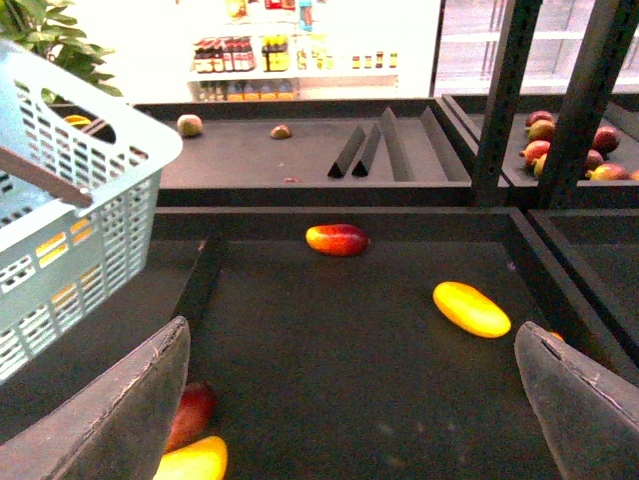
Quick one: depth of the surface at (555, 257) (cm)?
69.3 centimeters
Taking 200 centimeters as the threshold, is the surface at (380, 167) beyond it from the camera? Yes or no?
no
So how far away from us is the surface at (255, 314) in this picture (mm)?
673 millimeters
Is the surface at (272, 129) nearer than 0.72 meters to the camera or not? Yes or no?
no
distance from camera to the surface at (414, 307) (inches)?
26.6 inches
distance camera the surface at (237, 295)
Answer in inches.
28.1 inches
